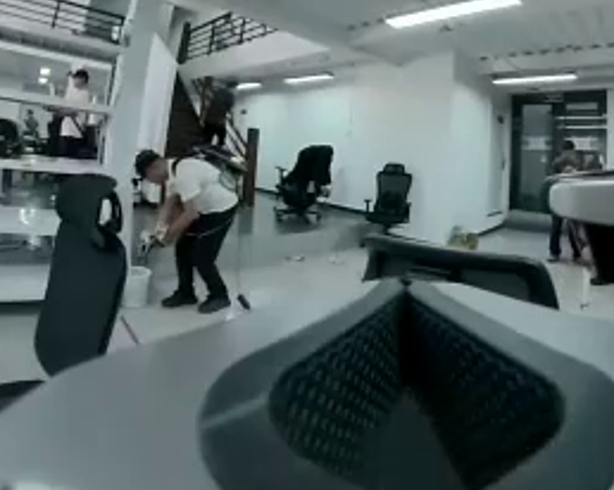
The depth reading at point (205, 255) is two hundred eighty-seven centimetres.
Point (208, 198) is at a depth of two hundred sixty-three centimetres.
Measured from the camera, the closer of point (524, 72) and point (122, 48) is point (122, 48).
